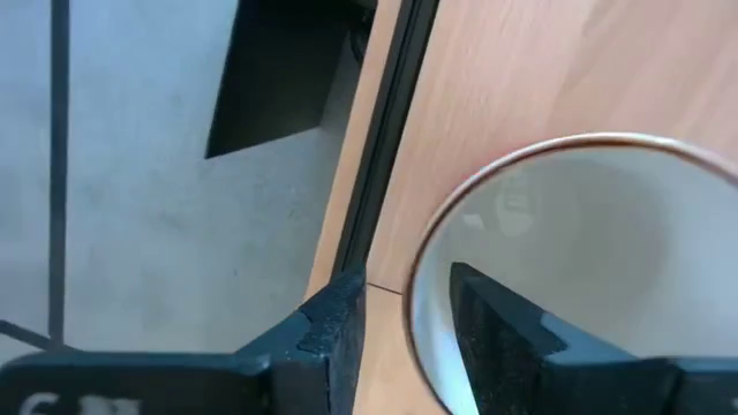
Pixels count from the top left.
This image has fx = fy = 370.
> Camera distance of the spot at pixel <661, 244>? A rough figure will do. Reply in plain English.
The spot at pixel <661, 244> sits 21 centimetres from the camera.
> What is the distance between the camera and the spot at pixel <57, 100>? A rough figure will do. Reply in plain English.
Looking through the camera, the spot at pixel <57, 100> is about 131 centimetres away.
> Measure the spot at pixel <661, 244> to the spot at pixel <486, 42>, straight line. A rough figure will do. Reply in plain English.
The segment joining the spot at pixel <661, 244> and the spot at pixel <486, 42> has a length of 15 centimetres.
> How much depth separates the spot at pixel <358, 360> from the spot at pixel <163, 337>? A rough figure will do. Reply in plain English.
Subtracting the depth of the spot at pixel <358, 360> from that of the spot at pixel <163, 337> gives 135 centimetres.
